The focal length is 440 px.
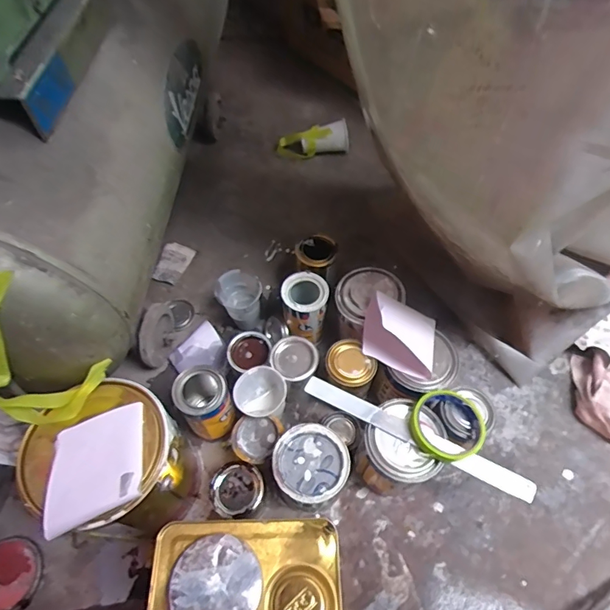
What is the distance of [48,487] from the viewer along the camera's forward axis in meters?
0.458

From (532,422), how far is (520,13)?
60.7 centimetres

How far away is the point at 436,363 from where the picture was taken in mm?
632

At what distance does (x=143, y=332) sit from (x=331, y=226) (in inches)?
18.32

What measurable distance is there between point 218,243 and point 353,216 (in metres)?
0.305

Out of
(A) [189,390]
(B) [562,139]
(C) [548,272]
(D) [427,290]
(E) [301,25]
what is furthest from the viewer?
(E) [301,25]

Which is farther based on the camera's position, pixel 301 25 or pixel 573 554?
pixel 301 25

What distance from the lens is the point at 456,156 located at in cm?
44.2

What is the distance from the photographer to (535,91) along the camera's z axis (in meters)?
0.388

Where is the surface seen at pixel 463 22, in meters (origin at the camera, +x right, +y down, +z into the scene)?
(0.143, -0.255, 0.394)

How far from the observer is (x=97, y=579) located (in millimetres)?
619

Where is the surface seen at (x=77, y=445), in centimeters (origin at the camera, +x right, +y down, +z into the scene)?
(-25.1, 15.4, 48.1)

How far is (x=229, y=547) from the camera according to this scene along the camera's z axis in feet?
1.301

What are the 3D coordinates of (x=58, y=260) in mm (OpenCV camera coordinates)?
(-241, -43, 426)

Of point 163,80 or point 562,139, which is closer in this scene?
point 562,139

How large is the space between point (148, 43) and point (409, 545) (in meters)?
0.797

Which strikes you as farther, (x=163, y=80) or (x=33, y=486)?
(x=163, y=80)

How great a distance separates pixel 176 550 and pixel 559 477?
0.592m

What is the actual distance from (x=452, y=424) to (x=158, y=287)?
599 mm

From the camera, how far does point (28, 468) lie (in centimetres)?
48.6

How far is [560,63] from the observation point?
0.371 m

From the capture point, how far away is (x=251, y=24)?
1.217m

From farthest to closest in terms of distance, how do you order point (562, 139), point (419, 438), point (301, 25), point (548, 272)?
point (301, 25) > point (419, 438) > point (548, 272) > point (562, 139)
